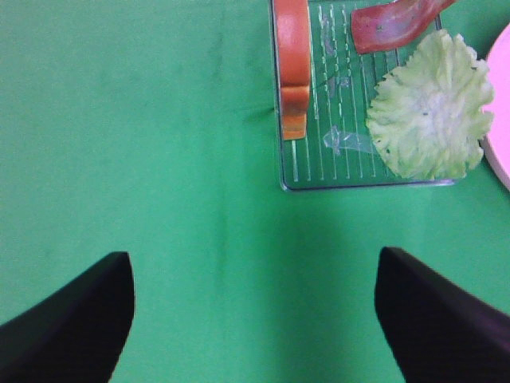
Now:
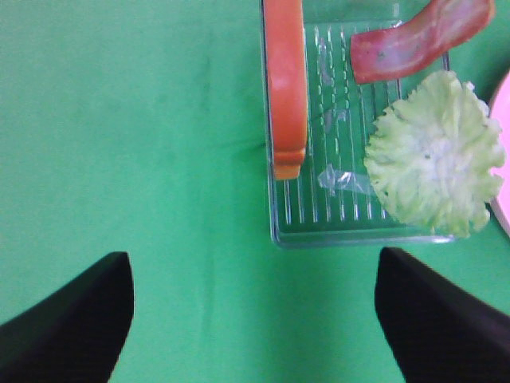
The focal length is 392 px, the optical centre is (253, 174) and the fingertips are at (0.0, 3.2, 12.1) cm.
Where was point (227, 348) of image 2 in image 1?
[238, 296]
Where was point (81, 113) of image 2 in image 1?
[105, 84]
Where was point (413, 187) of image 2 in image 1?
[413, 144]
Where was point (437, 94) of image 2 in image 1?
[431, 54]
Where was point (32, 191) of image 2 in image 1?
[58, 153]
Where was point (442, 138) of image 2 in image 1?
[438, 93]
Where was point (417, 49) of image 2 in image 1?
[412, 19]
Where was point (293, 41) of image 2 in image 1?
out of view
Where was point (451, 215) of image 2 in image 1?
[448, 162]
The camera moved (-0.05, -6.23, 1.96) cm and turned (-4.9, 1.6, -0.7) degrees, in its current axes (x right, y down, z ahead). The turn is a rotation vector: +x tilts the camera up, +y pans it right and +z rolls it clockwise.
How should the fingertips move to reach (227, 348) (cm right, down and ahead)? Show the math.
In image 1: (238, 296)
Lens distortion: small
Without the rotation = (238, 296) rotated by (4.9, -1.6, 0.7) degrees = (226, 260)
Parallax in y = 260 − 348 = -88 px
Pixels from centre = 260 − 174 = 86 px
Depth = (focal length × move down − pixels from centre × move ahead) ÷ parallax = (392 × (-6.23) − 86 × 1.96) ÷ (-88) = (-2442.16 − 168.56) ÷ (-88) = -2610.72 ÷ (-88) = 29.7 cm
Right of the camera = (x − centre x) × depth ÷ focal length = (227 − 253) × 29.7 ÷ 392 = -2.0 cm
Down from the camera = (y − centre y) × depth ÷ focal length = (348 − 174) × 29.7 ÷ 392 = 13.2 cm
Offset = (right, down, depth) − fingertips = (-2.0, 13.2, 29.7) − (0.0, 3.2, 12.1) = (-2.0, 10.0, 17.6) cm
Would the fingertips close on that exact spot? no
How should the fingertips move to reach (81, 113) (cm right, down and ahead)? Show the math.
In image 1: (105, 84)
Lens distortion: small
Without the rotation = (105, 84) rotated by (4.9, -1.6, 0.7) degrees = (90, 45)
Parallax in y = 45 − 113 = -68 px
Pixels from centre = 45 − 174 = -129 px
Depth = (focal length × move down − pixels from centre × move ahead) ÷ parallax = (392 × (-6.23) − (-129) × 1.96) ÷ (-68) = (-2442.16 − (-252.84)) ÷ (-68) = -2189.32 ÷ (-68) = 32.2 cm
Right of the camera ≈ -13.9 cm
Down from the camera ≈ -4.9 cm
Offset = (right, down, depth) − fingertips = (-13.9, -4.9, 32.2) − (0.0, 3.2, 12.1) = (-13.9, -8.1, 20.1) cm
Would the fingertips close on that exact spot? no
